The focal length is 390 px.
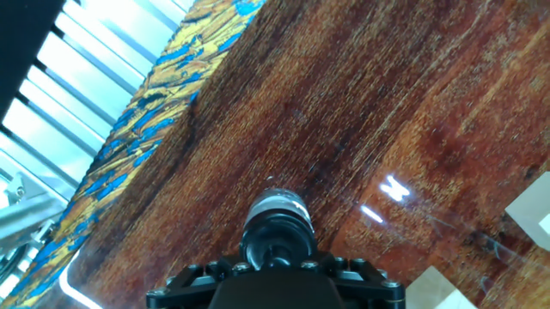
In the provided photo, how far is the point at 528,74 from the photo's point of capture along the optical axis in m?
0.403

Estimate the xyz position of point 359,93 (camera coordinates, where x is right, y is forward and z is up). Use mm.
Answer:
(85, 405, 69)

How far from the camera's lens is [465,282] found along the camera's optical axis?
430 mm

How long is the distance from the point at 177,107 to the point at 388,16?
9.28 inches

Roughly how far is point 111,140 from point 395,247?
0.321m

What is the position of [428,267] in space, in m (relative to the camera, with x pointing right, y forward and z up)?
(0.164, 0.427, -0.118)

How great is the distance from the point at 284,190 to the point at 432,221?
0.165 metres

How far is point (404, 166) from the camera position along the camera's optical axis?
0.414 meters

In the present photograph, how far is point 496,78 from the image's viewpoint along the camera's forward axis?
40.4cm

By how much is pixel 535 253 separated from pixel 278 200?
11.72 inches

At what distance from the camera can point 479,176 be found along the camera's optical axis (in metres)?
0.415

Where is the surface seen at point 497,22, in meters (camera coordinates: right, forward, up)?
(0.223, 0.397, 0.140)

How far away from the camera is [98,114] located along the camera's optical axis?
0.407m

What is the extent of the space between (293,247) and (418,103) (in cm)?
22.1

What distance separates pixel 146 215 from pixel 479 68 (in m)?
0.382

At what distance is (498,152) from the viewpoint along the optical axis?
0.412 meters

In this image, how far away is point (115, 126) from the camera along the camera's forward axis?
39.6cm

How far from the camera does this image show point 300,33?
1.303 feet

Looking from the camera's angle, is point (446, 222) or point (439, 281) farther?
point (446, 222)
